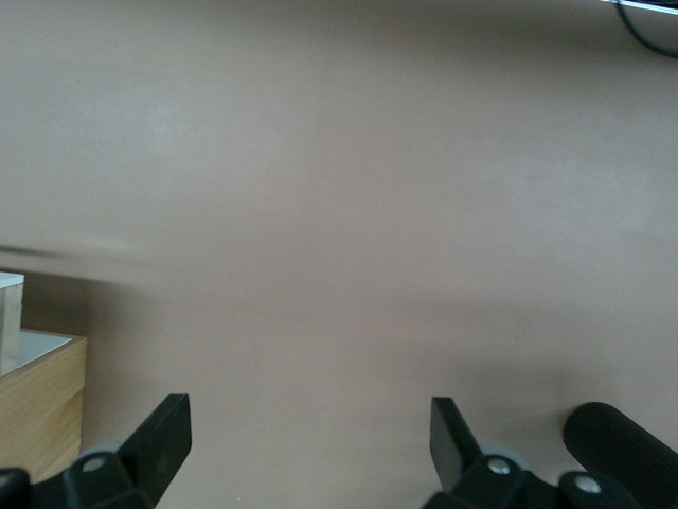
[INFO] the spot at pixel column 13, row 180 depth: 0.533 metres
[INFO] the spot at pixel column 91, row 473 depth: 0.101 metres
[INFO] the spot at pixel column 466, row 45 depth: 0.530 metres
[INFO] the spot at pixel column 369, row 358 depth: 0.584 metres
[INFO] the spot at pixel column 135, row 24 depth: 0.512 metres
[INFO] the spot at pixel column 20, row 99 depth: 0.519 metres
